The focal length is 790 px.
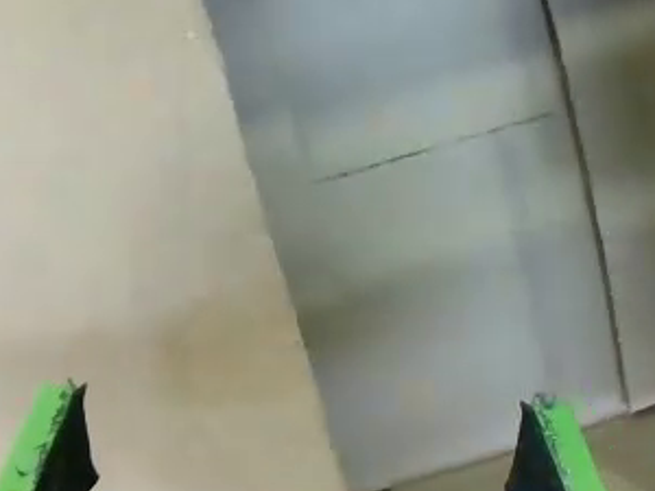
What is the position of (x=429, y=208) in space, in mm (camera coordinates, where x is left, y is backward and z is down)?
(-36, -280, -13)

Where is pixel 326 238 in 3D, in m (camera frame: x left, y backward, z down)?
(0.000, -0.278, -0.002)

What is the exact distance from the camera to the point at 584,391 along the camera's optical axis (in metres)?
0.300

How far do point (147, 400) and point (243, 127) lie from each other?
114mm

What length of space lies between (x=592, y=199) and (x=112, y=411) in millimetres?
183

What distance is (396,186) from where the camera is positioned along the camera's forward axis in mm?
277

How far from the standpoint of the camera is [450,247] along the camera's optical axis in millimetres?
283

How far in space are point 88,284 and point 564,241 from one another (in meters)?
0.178

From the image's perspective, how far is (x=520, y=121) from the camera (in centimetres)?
27.2

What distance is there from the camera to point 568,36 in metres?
0.263

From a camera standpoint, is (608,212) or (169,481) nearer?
(169,481)

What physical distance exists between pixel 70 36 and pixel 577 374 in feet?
0.745

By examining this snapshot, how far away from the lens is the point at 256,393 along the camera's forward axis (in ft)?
0.614

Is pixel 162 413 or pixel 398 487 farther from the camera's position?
pixel 398 487

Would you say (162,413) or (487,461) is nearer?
(162,413)

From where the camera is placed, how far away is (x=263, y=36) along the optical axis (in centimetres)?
26.2

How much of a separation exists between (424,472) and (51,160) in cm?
20.0

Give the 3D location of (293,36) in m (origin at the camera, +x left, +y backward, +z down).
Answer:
(0.011, -0.263, -0.072)

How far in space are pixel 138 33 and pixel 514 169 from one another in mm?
157

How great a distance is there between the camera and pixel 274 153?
0.887 feet

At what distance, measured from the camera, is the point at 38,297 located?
0.179 meters
